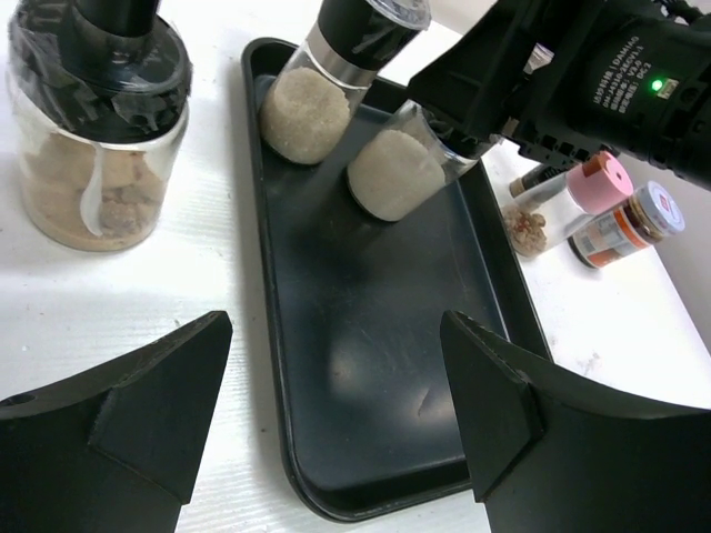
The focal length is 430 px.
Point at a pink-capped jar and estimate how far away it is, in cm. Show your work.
Location: (557, 208)
Edges: (552, 178), (580, 229)
Size in pixels = √((580 - 552)² + (229 - 178)²) = 58 px
Real size ≈ 5.3 cm
Distance from the camera = focal length · real size / size in pixels = 430 · 5.3 / 58 = 39.3 cm
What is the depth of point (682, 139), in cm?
17.7
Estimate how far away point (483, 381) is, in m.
0.103
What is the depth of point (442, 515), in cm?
26.7
